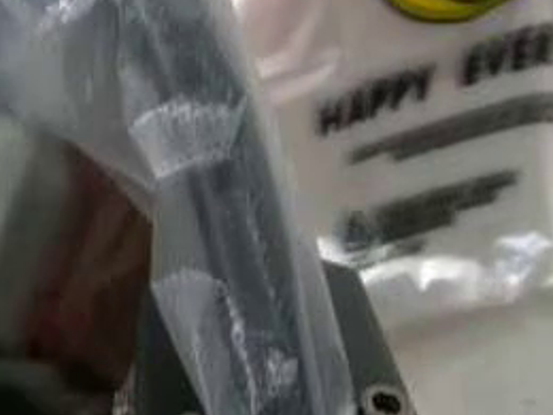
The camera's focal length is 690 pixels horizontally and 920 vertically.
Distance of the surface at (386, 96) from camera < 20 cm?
no

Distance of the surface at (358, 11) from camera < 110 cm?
yes

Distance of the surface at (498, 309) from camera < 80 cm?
yes

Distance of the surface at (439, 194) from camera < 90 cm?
yes

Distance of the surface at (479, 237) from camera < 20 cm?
no

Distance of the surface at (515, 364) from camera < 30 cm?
no

